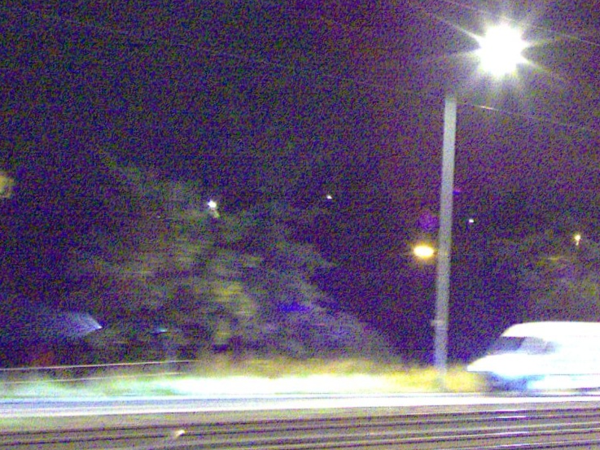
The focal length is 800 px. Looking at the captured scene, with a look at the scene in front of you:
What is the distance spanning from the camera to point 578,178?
1668 inches

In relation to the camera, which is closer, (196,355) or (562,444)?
(562,444)

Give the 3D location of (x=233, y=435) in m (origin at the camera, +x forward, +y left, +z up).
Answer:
(10.11, 0.85, -2.56)

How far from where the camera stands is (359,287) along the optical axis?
50.6 metres

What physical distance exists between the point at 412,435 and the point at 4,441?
521 cm

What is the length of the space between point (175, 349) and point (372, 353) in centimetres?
1220

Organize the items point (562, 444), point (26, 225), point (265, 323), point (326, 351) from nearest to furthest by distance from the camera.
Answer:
point (562, 444)
point (265, 323)
point (326, 351)
point (26, 225)

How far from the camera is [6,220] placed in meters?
72.1

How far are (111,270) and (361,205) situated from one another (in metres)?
23.5

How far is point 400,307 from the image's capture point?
48885mm

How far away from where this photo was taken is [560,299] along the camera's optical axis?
4410 cm

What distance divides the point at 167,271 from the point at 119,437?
74.7 feet

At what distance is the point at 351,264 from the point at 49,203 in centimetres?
2116

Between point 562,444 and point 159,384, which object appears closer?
point 562,444

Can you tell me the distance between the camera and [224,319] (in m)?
32.5

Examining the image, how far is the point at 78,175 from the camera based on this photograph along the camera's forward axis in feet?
203

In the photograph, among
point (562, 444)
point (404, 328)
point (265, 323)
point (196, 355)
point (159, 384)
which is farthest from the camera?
point (404, 328)

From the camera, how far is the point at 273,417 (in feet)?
44.3

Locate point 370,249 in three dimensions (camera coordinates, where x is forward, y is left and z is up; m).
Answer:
(51.46, -4.59, -1.50)

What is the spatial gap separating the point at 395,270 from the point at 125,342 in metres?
21.5

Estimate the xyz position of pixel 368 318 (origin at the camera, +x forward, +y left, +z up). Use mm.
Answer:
(45316, -3884, -5071)

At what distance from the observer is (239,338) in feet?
118

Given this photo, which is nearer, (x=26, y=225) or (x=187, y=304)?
(x=187, y=304)
